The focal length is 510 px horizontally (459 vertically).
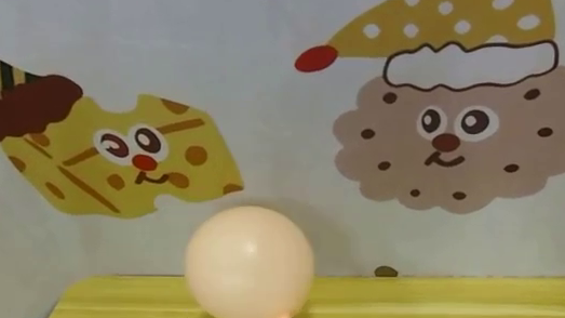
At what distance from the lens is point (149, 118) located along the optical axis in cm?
56.2

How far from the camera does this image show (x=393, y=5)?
1.436 feet

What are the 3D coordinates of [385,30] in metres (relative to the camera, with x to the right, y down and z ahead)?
(0.091, -0.123, 0.453)

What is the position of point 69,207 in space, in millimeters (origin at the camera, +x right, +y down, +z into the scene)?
(-268, 70, 672)

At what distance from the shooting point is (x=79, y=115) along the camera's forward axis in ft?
1.880

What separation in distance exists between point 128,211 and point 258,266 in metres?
0.241

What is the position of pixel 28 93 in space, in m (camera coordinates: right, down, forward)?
(-0.253, -0.069, 0.554)

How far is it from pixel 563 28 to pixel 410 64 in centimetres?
13.5

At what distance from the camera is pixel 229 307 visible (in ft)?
1.715

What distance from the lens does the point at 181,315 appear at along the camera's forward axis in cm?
66.6

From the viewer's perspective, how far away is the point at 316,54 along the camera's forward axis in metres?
0.481

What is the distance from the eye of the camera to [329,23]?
1.508 feet

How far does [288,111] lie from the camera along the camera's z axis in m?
0.527

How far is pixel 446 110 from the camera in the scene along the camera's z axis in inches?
19.90

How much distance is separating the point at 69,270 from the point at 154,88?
1.217ft

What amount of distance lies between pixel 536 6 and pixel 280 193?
341 millimetres

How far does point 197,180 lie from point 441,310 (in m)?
0.370

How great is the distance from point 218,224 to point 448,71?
286 millimetres
